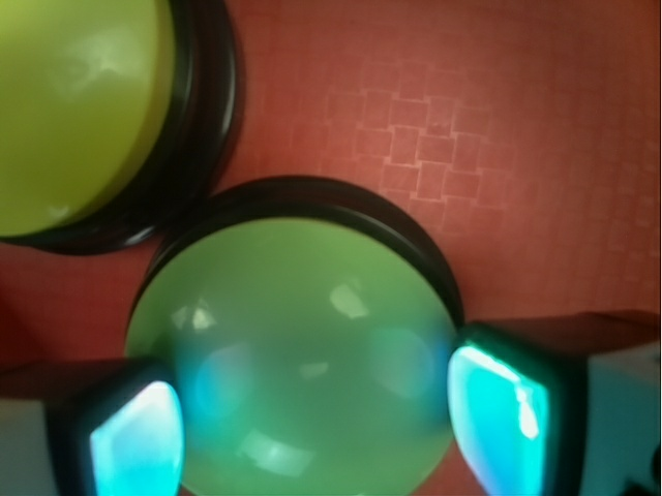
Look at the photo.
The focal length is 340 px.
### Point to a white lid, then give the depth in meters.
can't see any white lid

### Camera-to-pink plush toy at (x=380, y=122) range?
not in frame

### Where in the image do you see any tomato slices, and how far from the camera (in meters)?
no tomato slices in view

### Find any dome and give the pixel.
(x=299, y=351)

